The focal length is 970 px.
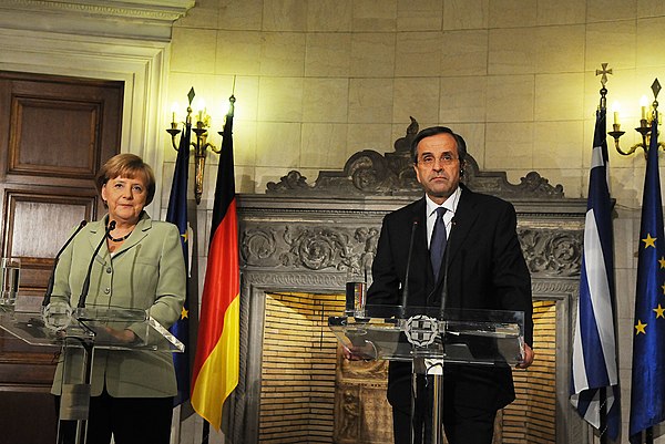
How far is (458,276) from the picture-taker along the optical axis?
125 inches

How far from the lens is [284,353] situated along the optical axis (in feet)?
19.4

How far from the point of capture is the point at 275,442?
583 cm

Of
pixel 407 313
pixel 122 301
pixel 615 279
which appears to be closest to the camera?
pixel 407 313

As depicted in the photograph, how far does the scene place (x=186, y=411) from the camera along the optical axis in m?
5.80

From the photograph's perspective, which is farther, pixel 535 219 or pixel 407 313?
pixel 535 219

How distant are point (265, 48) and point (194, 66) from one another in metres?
0.47

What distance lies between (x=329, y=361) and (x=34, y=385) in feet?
5.90

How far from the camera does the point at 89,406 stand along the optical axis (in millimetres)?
2934

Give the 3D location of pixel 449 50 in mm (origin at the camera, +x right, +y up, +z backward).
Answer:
(720, 1058, -5965)

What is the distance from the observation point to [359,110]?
602cm

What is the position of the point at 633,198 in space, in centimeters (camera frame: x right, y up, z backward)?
(171, 13, -549)

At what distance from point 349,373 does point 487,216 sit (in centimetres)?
282

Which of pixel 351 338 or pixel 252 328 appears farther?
pixel 252 328

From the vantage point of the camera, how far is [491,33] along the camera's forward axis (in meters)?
5.93

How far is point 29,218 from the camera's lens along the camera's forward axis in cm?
604

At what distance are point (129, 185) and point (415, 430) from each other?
1.45 meters

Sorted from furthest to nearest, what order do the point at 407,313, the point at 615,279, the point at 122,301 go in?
the point at 615,279 > the point at 122,301 > the point at 407,313

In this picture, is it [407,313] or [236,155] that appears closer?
[407,313]

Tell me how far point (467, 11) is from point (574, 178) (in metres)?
1.25

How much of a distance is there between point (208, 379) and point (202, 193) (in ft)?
3.84

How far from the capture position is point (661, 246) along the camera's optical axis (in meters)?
5.16

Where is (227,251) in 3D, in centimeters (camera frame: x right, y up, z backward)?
(-61, -17, -564)
